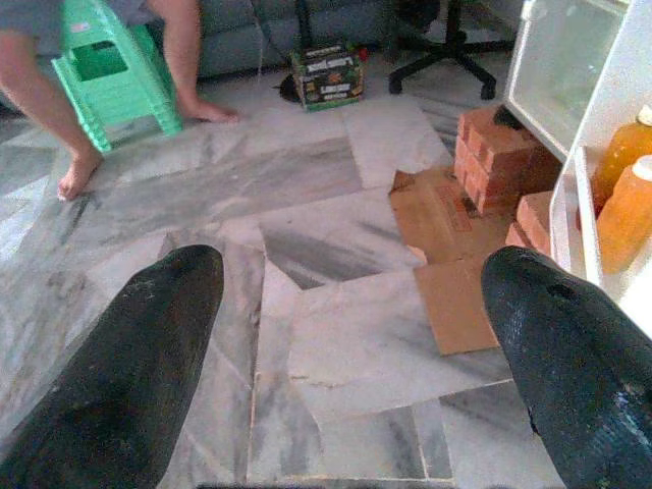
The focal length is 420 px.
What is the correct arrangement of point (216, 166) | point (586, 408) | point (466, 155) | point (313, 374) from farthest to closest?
1. point (216, 166)
2. point (466, 155)
3. point (313, 374)
4. point (586, 408)

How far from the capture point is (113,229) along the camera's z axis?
3.976ft

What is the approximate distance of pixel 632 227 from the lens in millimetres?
481

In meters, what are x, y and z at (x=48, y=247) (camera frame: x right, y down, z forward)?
(-0.820, 0.005, 1.191)

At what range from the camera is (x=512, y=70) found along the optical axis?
0.932 meters

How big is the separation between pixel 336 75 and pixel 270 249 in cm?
72.4

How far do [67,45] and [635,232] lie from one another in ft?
5.245

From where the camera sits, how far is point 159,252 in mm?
1127

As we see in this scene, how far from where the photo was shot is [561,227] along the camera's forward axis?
608mm

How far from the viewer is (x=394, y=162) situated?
1.253 m

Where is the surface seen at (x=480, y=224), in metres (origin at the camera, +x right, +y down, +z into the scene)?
(0.380, -0.052, 1.027)

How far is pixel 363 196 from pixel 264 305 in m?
0.427

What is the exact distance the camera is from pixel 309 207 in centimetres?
116.8

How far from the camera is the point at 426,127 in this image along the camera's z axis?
4.422 ft

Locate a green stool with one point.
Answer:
[107, 66]

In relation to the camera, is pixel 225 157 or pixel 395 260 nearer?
pixel 395 260

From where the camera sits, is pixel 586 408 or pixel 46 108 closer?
pixel 586 408

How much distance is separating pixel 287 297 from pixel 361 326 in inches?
7.50
